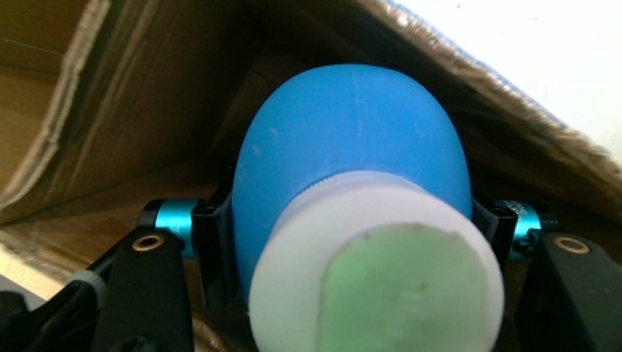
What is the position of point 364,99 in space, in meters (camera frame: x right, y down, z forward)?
(0.015, -0.021, 0.086)

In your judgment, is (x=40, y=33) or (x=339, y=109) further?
(x=40, y=33)

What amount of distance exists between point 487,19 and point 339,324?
9.30 inches

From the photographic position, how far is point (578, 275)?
0.065 meters

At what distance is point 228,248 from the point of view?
0.088 metres

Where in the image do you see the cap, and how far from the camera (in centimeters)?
(374,257), 5.7 centimeters

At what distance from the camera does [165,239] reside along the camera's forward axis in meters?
0.075

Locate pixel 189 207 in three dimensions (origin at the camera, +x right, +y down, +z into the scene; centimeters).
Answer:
(-3.3, 0.9, 8.9)

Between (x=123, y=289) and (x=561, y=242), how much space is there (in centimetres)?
9.7

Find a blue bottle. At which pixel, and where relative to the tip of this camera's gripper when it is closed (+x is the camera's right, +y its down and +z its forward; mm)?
(352, 154), offset (0, -12, -35)

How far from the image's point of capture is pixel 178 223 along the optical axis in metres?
0.086

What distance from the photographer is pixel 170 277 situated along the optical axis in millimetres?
64

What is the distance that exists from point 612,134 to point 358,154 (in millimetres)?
250

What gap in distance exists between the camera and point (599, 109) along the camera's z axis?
0.220 meters

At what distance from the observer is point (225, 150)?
246mm

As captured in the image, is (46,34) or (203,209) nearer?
(203,209)

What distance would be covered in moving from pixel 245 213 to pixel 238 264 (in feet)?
0.051

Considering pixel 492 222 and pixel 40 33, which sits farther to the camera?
pixel 40 33

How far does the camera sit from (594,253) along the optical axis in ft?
0.234
